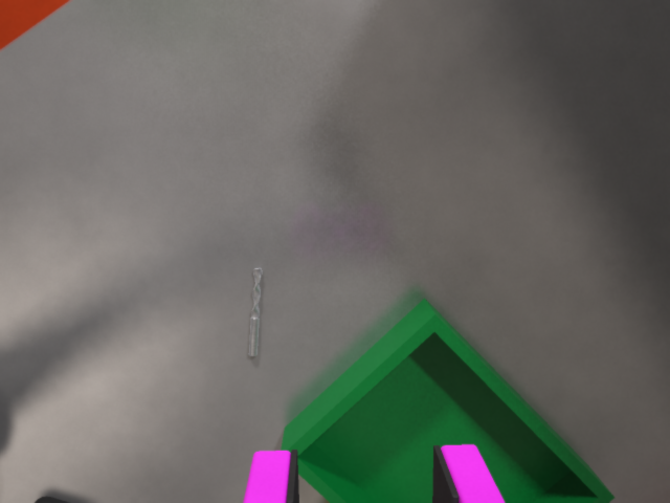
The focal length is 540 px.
Out of the point at column 162, row 496 and the point at column 214, row 17, which one is the farther away?
=> The farther one is the point at column 162, row 496.
Out of the point at column 396, row 8 and the point at column 85, row 497, which one is the farther away?
=> The farther one is the point at column 85, row 497.
Need depth of the tray near column 425, row 416 from the camera.
=> I'd say 0.356 metres.
